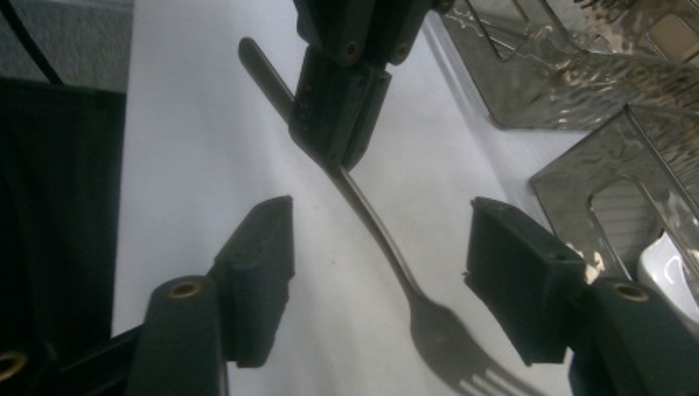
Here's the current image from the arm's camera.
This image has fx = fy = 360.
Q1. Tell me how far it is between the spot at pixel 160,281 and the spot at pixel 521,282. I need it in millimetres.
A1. 135

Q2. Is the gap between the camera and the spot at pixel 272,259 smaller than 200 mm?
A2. yes

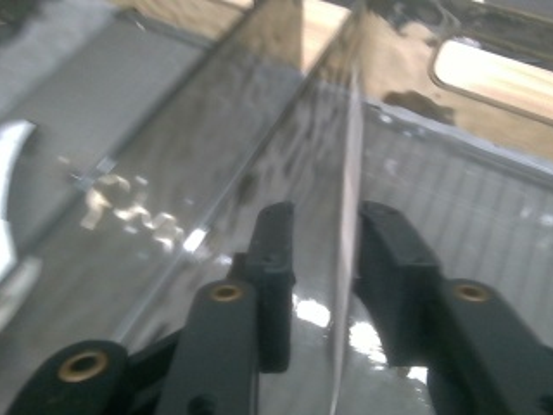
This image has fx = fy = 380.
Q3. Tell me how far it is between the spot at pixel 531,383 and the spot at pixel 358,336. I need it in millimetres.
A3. 120

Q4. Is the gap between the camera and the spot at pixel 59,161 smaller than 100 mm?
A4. no

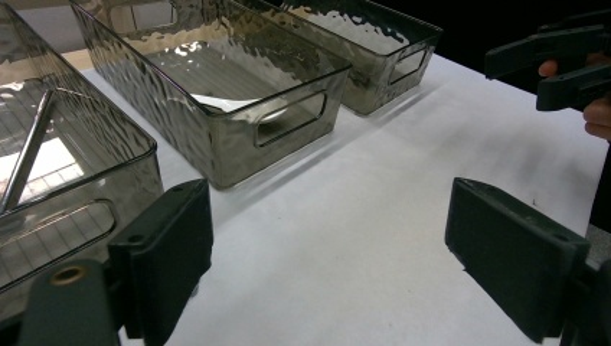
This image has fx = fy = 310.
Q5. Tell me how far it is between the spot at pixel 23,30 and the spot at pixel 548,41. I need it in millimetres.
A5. 456

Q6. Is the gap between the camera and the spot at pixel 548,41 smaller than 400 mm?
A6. yes

